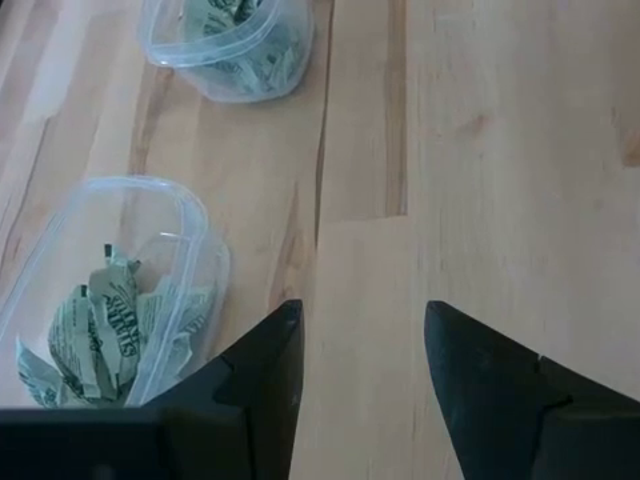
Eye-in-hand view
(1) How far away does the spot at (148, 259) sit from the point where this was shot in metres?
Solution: approx. 0.243 m
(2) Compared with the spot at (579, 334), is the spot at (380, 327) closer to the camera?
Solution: no
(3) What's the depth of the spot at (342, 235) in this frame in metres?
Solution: approx. 0.206 m
